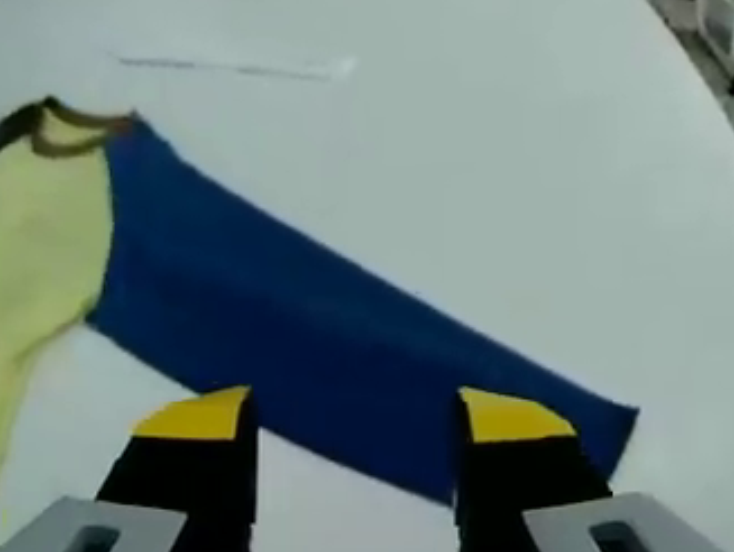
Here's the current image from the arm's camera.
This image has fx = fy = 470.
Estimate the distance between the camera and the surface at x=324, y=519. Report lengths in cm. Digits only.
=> 20.1
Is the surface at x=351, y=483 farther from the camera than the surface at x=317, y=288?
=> No.
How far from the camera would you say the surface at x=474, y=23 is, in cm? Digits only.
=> 54.8
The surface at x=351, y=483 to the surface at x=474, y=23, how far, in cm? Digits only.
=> 56.2
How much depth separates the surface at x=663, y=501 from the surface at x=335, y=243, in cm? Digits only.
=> 11.6
